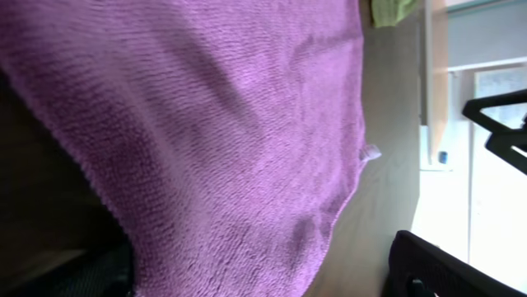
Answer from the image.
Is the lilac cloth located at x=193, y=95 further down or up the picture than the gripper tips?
up
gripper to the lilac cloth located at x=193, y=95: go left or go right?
left
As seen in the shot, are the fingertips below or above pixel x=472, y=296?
above
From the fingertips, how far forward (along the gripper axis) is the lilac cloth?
4 centimeters
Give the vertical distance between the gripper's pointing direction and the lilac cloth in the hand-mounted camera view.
up by 4 centimeters
